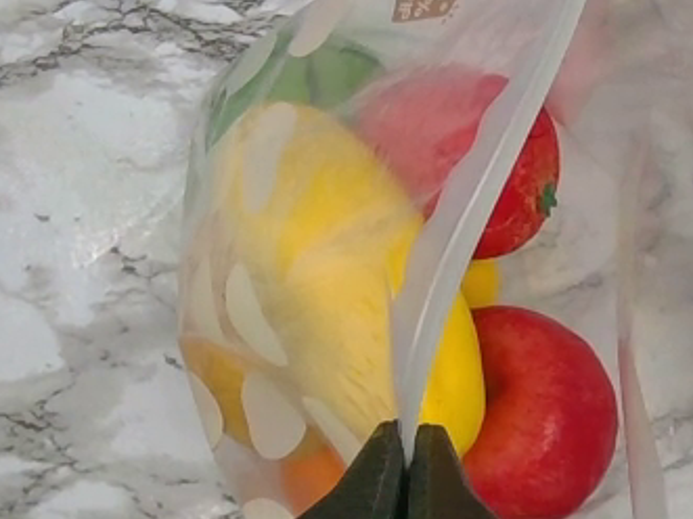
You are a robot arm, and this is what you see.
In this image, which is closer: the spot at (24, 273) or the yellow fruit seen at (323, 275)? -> Looking at the spot at (24, 273) and the yellow fruit seen at (323, 275), what sits nearer the lens is the yellow fruit seen at (323, 275).
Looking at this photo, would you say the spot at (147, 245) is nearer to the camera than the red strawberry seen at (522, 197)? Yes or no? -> no
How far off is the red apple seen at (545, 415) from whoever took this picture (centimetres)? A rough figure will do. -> The estimated depth of the red apple seen at (545, 415) from the camera is 24 centimetres.
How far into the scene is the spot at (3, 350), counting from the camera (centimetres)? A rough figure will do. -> The spot at (3, 350) appears at a camera distance of 37 centimetres.
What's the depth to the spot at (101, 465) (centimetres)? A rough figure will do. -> From the lens, the spot at (101, 465) is about 37 centimetres away.
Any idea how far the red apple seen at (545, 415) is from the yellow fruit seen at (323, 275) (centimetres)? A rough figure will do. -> Between the red apple seen at (545, 415) and the yellow fruit seen at (323, 275), the distance is 8 centimetres.
